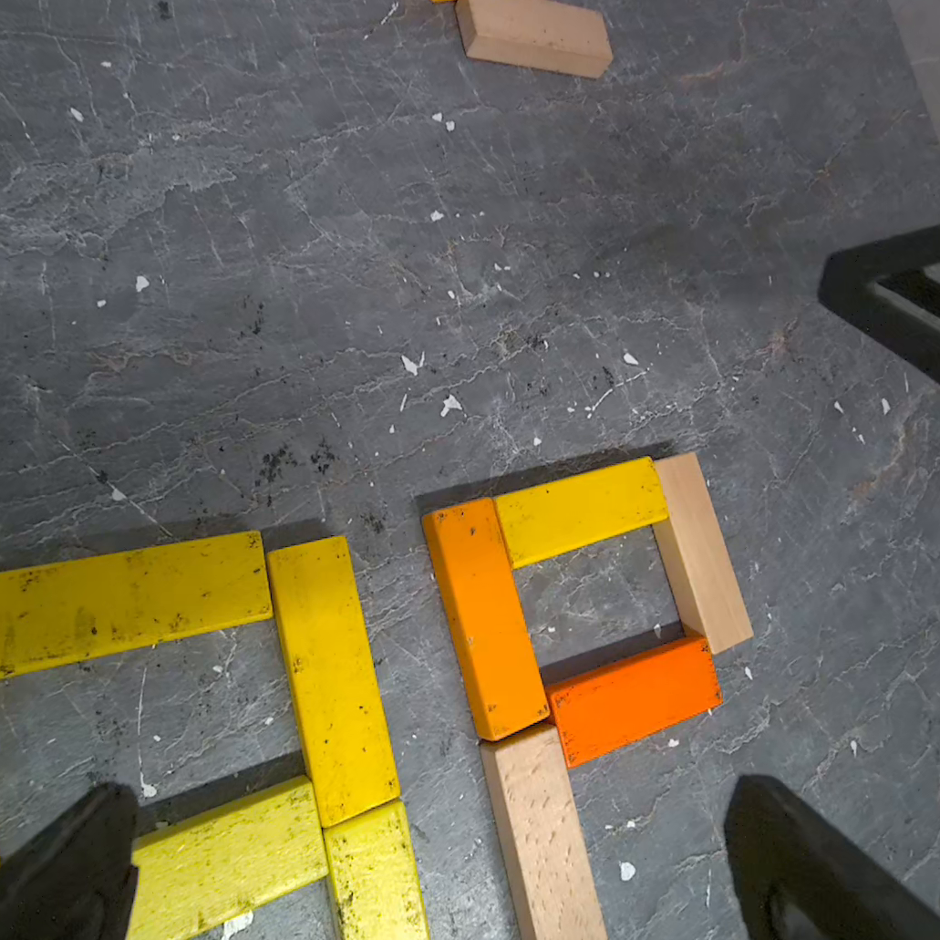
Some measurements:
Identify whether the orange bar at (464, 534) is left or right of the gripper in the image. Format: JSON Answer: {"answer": "right"}
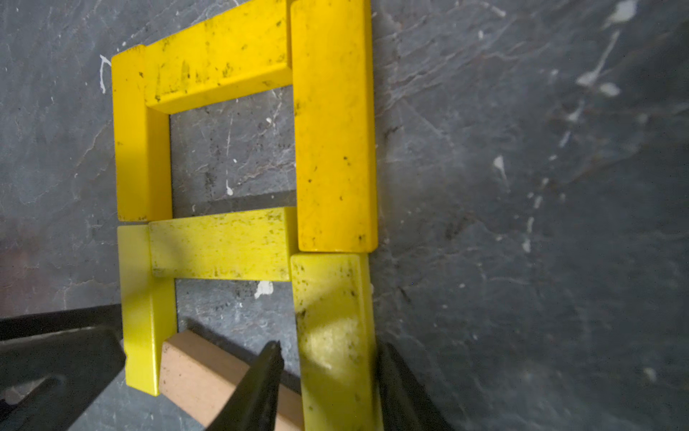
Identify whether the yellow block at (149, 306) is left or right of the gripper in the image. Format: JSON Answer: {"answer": "left"}
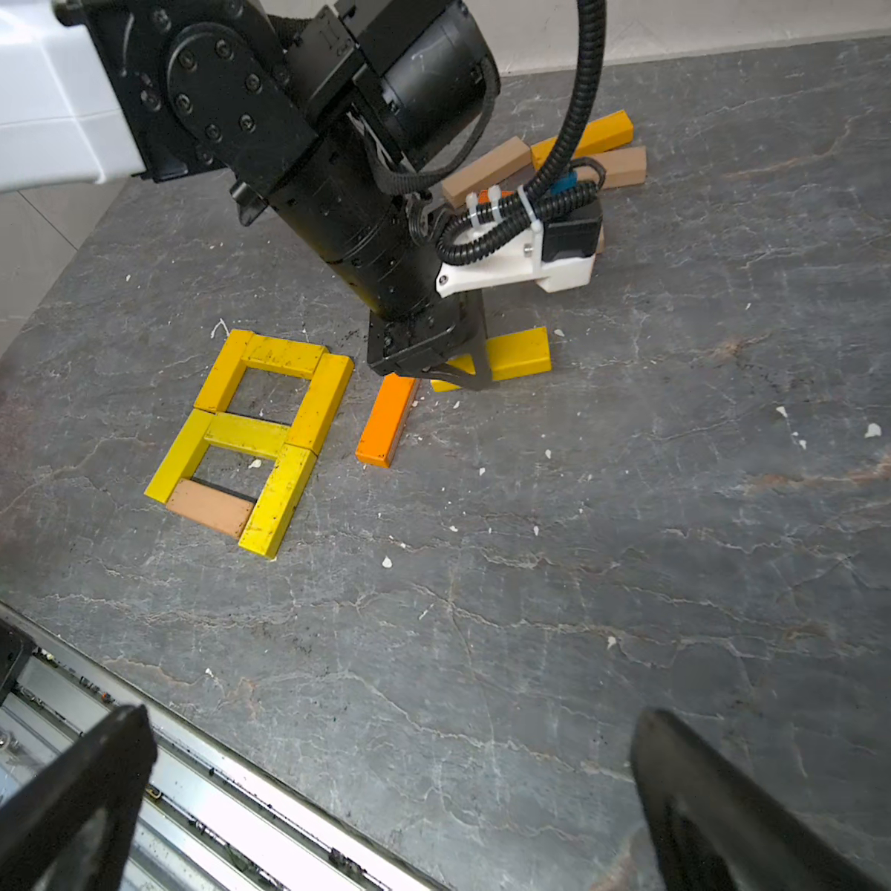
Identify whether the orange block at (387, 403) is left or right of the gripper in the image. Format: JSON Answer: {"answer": "left"}
